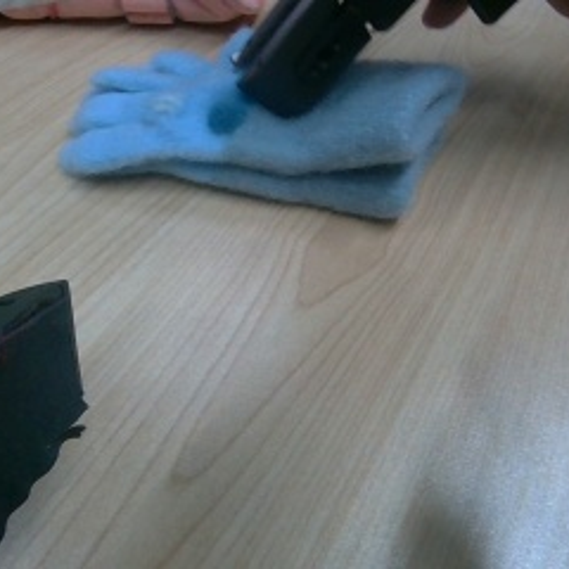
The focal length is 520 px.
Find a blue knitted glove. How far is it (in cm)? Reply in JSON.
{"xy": [169, 122], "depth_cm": 17.2}
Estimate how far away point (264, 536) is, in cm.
10.6
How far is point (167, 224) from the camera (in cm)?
16.7
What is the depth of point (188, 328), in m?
0.141
